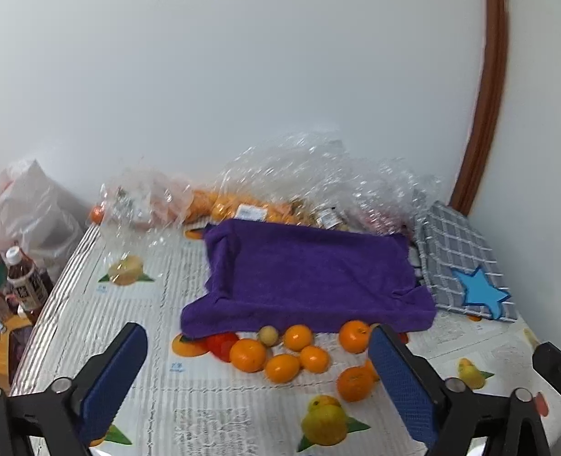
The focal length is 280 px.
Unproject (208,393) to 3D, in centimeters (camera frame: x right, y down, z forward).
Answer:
(-7.4, 17.4, 25.2)

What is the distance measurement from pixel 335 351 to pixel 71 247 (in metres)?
0.571

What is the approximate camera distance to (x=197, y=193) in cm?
55.7

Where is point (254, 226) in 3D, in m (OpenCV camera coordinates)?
(-0.046, -0.003, 0.495)

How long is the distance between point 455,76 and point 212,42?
0.625m

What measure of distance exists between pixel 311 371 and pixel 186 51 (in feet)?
1.936

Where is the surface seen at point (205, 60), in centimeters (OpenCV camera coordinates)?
(-14.4, -34.1, 47.9)

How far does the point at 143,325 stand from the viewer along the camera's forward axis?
30.7cm

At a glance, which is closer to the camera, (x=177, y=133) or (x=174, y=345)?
(x=174, y=345)

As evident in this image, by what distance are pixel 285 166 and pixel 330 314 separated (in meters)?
0.346

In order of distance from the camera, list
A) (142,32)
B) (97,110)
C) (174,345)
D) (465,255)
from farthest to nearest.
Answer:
(465,255) → (97,110) → (142,32) → (174,345)

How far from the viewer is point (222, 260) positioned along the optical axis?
39.6 centimetres

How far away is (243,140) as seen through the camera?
584 mm

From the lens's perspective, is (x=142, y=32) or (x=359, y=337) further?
(x=142, y=32)

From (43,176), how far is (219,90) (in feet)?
1.318

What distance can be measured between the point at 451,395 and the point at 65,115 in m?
0.720

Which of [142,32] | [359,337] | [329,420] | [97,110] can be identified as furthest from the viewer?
[97,110]

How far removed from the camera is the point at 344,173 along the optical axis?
581 millimetres

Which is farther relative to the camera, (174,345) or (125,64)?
(125,64)

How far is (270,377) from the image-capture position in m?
0.274

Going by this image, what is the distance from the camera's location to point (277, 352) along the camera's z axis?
31.8 cm

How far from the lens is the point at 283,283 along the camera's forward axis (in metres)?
0.419

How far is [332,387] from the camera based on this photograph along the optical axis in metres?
0.284
